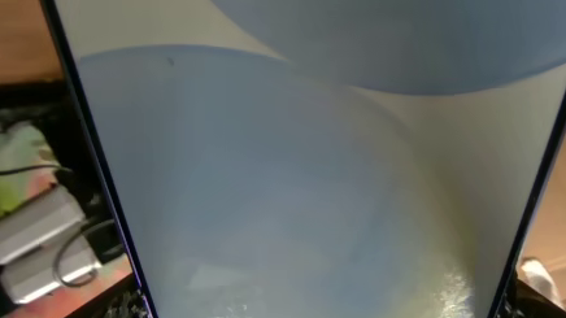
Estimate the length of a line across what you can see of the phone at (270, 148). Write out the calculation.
Actual size ≈ 7.4 cm
Edges: (92, 148), (557, 148)
Apparent size = 557 - 92 = 465 px
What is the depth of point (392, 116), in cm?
6.4
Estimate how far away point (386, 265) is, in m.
0.079
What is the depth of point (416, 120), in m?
0.064
